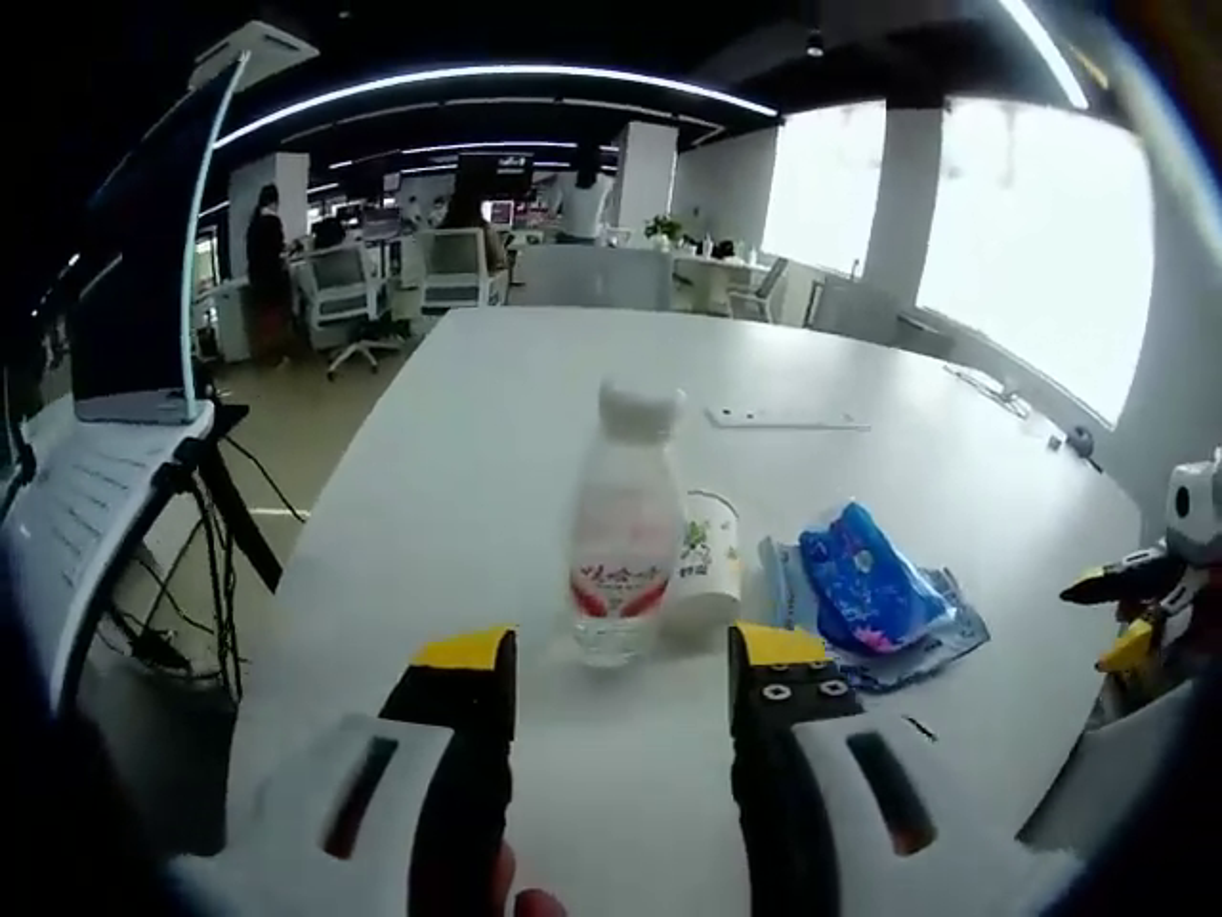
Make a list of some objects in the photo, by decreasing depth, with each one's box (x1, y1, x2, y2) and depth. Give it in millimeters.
- green potted plant: [645, 214, 682, 250]; 3187 mm
- office chair: [727, 258, 789, 323]; 3032 mm
- office chair: [416, 229, 508, 315]; 2172 mm
- office chair: [306, 245, 401, 380]; 1968 mm
- white ruler: [706, 405, 871, 432]; 525 mm
- blue tissue pack: [798, 502, 951, 655]; 246 mm
- white paper cup: [661, 491, 743, 636]; 221 mm
- clear plastic bottle: [569, 380, 685, 667]; 157 mm

